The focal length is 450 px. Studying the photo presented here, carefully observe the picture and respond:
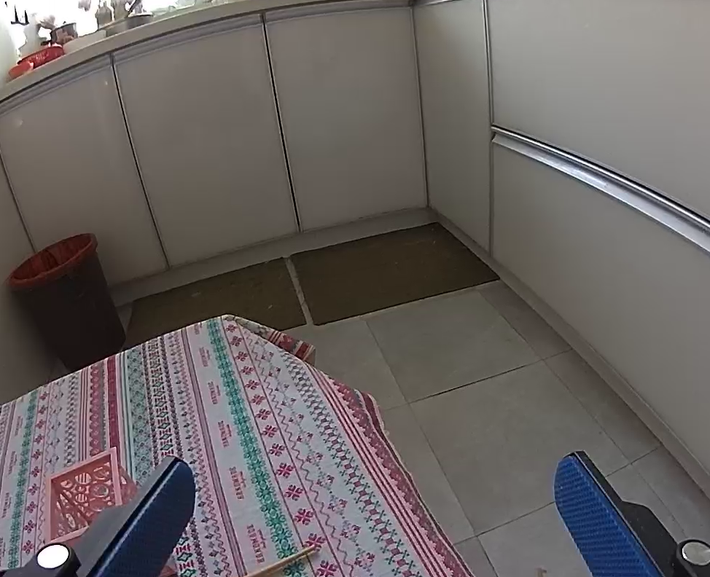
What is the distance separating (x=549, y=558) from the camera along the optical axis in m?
0.488

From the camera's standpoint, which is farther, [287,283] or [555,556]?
[287,283]

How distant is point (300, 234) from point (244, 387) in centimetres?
84.4

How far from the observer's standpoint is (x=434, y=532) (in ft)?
1.091

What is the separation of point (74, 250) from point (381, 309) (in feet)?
2.743

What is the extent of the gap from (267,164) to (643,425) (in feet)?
3.515

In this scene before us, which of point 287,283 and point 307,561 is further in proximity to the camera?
point 287,283

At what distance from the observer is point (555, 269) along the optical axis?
2.572 feet

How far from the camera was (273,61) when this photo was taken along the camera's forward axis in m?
1.033

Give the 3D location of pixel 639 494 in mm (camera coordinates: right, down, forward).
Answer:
(440, 307, 537)

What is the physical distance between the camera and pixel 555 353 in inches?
33.20

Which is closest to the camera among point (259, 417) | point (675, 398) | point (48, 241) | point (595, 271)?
point (259, 417)

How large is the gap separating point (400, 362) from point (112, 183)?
2.882ft

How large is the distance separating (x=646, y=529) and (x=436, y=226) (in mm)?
1329

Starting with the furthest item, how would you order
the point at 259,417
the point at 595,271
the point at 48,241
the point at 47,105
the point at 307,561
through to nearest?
the point at 48,241, the point at 47,105, the point at 595,271, the point at 259,417, the point at 307,561

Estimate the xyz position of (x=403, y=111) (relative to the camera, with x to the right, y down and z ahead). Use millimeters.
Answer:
(130, -496, 1183)

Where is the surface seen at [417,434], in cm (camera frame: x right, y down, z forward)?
(10.4, 24.5, 72.3)

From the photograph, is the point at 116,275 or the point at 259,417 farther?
the point at 116,275

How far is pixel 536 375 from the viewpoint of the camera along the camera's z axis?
79.9 centimetres

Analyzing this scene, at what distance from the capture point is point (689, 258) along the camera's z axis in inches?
17.96

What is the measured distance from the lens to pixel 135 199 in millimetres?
1104

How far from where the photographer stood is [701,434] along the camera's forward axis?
1.531ft

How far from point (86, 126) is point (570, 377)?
1.275 meters
